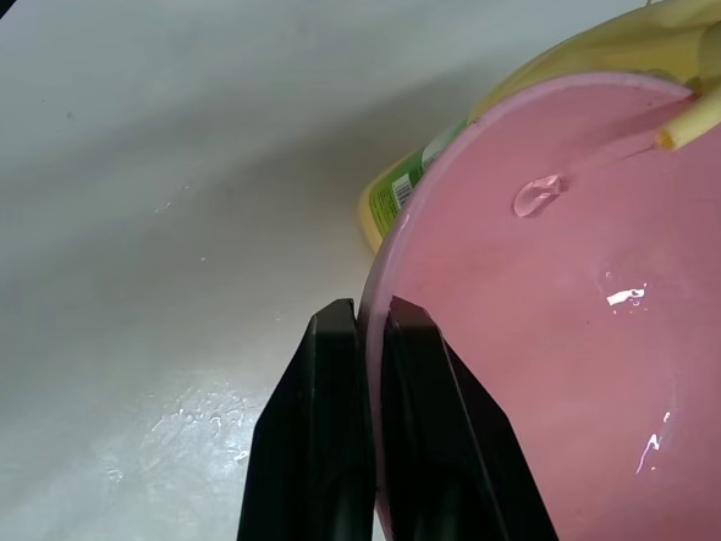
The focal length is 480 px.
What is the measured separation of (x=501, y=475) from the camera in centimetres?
6.1

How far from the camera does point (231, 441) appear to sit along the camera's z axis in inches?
9.99

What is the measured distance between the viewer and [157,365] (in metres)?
0.244

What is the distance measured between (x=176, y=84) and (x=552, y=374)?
0.239 meters

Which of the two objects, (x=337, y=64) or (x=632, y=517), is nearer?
(x=632, y=517)

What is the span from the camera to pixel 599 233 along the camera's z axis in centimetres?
13.8

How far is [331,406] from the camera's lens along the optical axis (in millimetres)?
64

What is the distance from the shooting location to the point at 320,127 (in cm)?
28.9

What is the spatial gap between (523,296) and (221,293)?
172mm

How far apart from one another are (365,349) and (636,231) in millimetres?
102

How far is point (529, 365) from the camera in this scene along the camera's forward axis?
0.462 ft

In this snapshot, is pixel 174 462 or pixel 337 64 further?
pixel 337 64

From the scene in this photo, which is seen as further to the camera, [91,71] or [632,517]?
[91,71]

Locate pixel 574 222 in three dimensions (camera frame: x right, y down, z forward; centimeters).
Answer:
(5.9, -1.3, 13.4)

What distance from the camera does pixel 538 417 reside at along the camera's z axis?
14.1 centimetres

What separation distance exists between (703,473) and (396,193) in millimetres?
152

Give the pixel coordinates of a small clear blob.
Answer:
(537,194)

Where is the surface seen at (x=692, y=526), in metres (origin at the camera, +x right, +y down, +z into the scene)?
(0.098, 0.076, 0.145)
